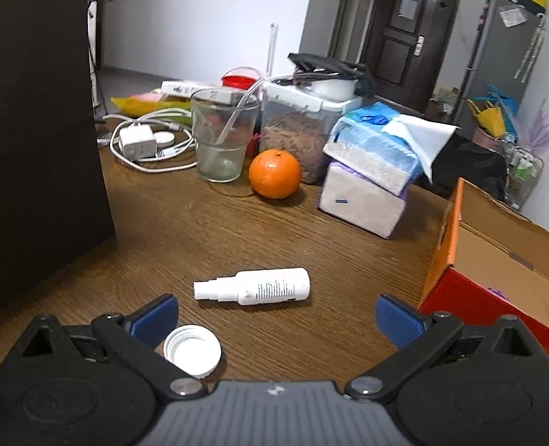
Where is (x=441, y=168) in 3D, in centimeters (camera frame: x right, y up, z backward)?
(76.9, 25.0, -126.4)

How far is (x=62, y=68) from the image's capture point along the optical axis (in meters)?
0.169

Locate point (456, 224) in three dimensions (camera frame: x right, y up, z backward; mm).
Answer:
(188, -2, -280)

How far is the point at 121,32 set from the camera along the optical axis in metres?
2.897

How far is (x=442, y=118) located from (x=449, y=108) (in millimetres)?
181

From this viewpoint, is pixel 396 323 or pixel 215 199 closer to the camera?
pixel 396 323

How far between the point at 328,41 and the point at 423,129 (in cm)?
308.9

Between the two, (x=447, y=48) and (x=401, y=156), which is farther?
(x=447, y=48)

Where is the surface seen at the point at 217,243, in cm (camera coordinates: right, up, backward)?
(-5.8, -2.1, -31.1)

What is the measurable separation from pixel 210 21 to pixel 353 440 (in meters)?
3.114

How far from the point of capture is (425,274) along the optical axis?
1.061ft

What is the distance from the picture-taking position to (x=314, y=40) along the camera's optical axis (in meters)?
2.481

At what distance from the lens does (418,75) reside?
3.682 m

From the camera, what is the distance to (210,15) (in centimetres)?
237.8

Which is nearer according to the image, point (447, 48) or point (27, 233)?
point (27, 233)

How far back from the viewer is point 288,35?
223.7 cm

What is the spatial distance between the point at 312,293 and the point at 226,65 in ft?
9.279

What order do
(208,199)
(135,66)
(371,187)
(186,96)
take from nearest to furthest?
(371,187) → (208,199) → (186,96) → (135,66)

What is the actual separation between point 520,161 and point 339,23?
2.579 metres

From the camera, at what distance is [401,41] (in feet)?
11.618

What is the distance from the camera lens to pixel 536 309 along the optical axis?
29.7 centimetres

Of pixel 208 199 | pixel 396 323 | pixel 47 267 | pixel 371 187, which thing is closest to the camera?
pixel 396 323

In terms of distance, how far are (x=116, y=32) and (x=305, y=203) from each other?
3.974m
